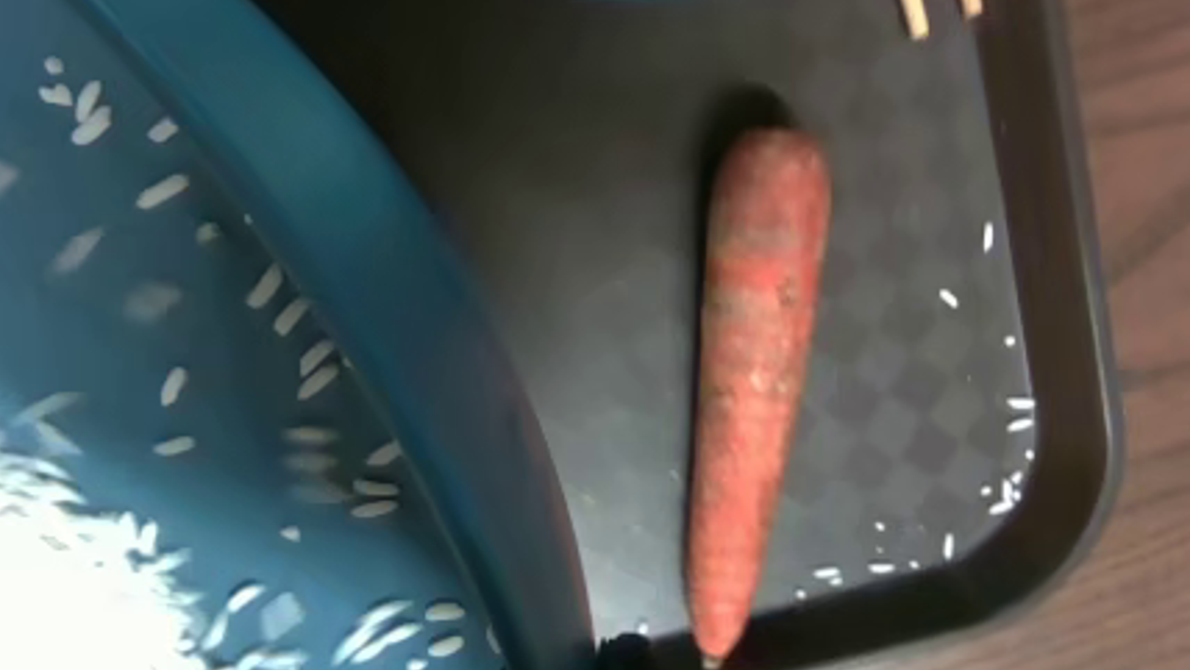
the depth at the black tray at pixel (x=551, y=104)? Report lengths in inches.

Approx. 8.5 inches

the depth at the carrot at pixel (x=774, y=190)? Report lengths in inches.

Approx. 7.7 inches

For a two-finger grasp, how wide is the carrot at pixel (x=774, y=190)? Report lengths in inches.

Approx. 0.9 inches

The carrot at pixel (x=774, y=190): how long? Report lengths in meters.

Approx. 0.127 meters

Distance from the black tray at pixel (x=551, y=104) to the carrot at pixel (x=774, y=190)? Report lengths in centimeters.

Approx. 5.7 centimeters

